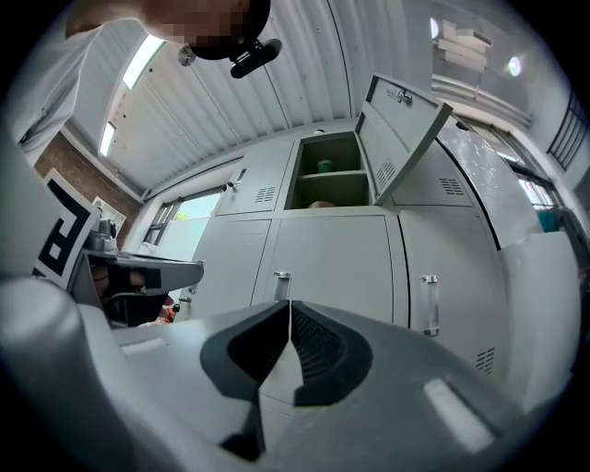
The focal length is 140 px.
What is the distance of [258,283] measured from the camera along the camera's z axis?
1.010ft

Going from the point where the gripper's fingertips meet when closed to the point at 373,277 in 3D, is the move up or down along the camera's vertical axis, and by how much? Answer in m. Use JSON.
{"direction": "down", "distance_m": 0.033}

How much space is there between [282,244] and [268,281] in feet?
0.31

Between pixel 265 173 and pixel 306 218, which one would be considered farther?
pixel 265 173

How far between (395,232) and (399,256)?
55mm

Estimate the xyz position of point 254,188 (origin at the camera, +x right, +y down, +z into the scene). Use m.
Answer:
(-0.137, -0.163, 0.489)

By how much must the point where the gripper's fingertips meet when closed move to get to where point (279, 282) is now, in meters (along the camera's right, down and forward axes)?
(-0.020, 0.055, 0.187)

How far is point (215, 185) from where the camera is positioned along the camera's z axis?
6.834 feet

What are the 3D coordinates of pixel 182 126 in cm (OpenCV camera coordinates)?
(-158.4, -153.0, 139.2)

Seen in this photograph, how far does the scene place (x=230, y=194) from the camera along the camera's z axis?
53.0cm

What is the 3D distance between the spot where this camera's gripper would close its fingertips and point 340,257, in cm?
20.2

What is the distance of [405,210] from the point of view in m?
0.28

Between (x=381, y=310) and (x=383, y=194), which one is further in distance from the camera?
(x=383, y=194)

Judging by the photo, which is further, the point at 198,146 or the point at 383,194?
the point at 198,146

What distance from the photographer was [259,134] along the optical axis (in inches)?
60.41

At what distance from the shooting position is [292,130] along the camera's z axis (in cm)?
137.5

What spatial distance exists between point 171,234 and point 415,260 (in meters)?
3.09

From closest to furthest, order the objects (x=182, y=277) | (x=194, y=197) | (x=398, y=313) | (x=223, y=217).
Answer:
(x=182, y=277) → (x=398, y=313) → (x=223, y=217) → (x=194, y=197)

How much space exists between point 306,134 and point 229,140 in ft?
3.62

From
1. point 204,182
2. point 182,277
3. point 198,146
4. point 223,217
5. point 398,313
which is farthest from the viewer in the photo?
point 204,182

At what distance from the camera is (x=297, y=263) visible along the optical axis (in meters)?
0.30

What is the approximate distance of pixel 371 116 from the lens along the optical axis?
0.34 meters

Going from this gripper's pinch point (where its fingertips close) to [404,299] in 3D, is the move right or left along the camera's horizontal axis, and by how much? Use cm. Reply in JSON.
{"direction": "right", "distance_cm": 21.0}

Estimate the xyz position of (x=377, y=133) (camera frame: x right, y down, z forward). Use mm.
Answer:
(244, -286, 313)

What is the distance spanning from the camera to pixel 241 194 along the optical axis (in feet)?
1.63

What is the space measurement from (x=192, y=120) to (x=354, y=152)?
2141 millimetres

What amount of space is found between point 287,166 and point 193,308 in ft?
1.86
